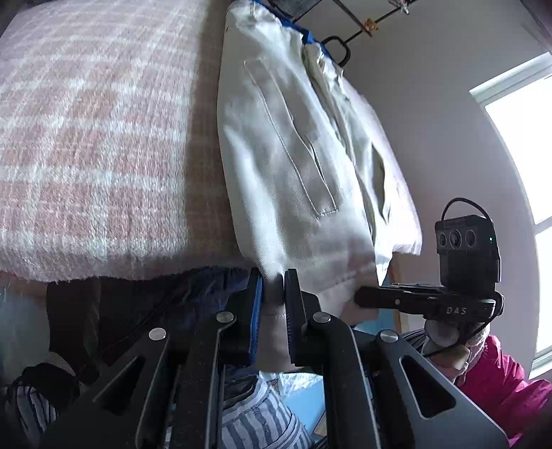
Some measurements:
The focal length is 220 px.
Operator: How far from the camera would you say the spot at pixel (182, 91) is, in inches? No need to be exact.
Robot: 7
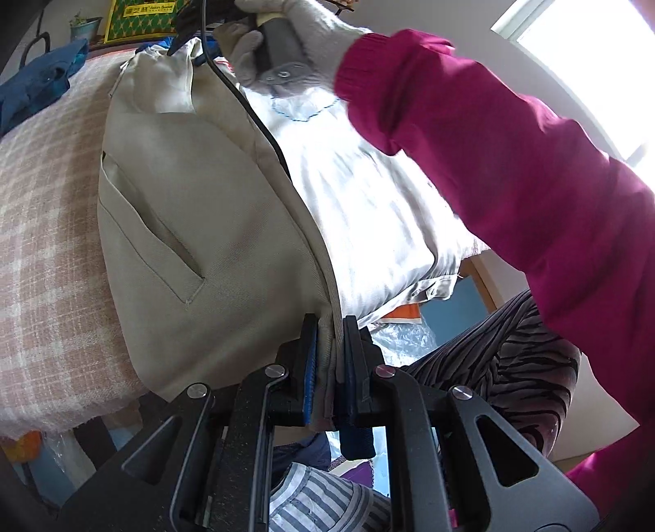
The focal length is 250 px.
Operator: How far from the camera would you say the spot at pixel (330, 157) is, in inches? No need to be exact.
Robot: 13
